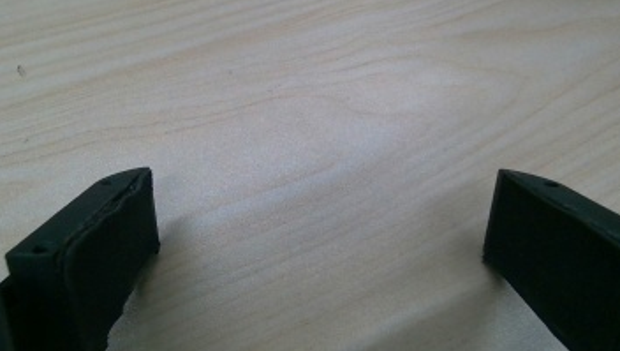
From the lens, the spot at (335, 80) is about 12.5 centimeters away.
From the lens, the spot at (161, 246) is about 9.8 centimeters away.
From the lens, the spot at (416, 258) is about 10.0 centimeters away.
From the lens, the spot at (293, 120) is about 11.7 centimeters away.
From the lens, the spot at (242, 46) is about 13.0 centimeters away.
